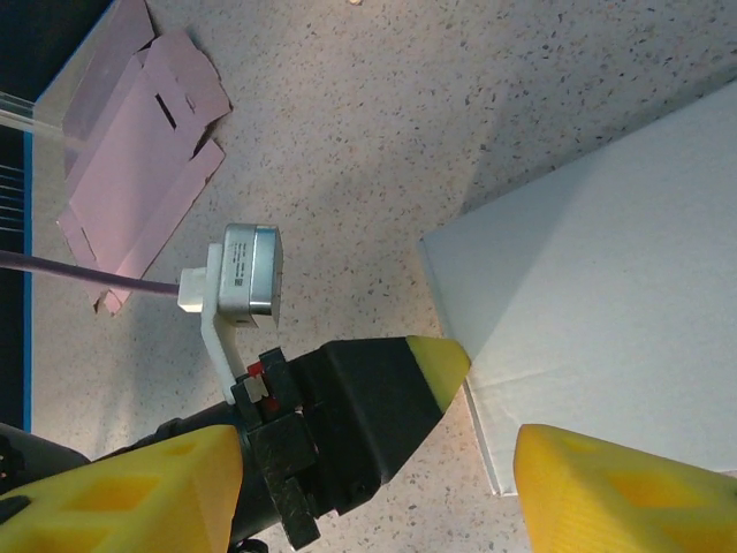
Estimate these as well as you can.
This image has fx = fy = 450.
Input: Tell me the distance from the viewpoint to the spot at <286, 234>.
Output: 34.5 cm
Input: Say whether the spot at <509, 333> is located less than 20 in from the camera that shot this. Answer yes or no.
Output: yes
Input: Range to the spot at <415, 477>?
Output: 26.2 cm
